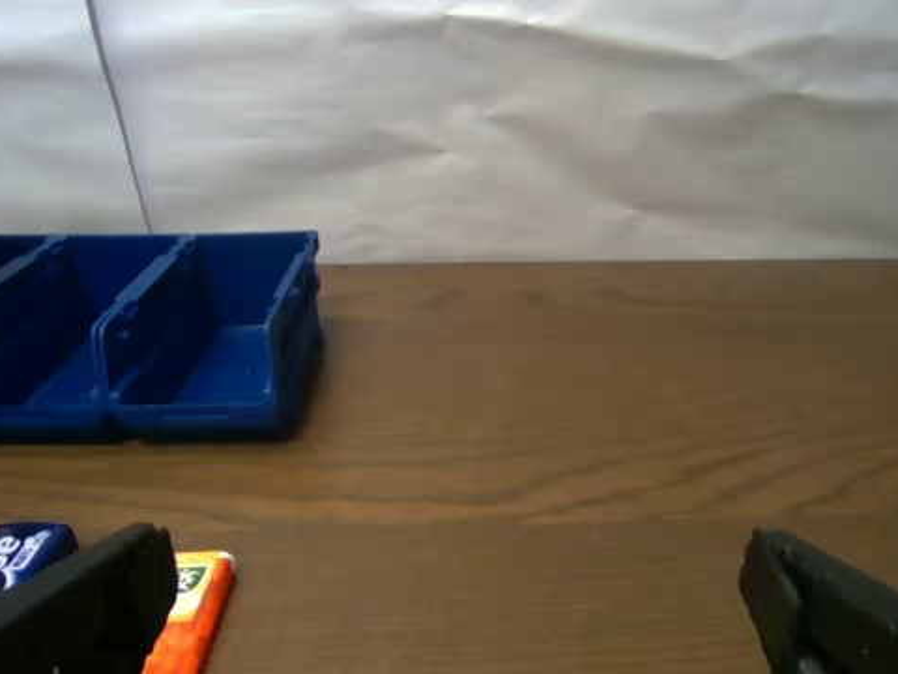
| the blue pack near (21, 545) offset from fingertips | Left by 20.5 centimeters, then down by 13.9 centimeters, then forward by 12.3 centimeters |
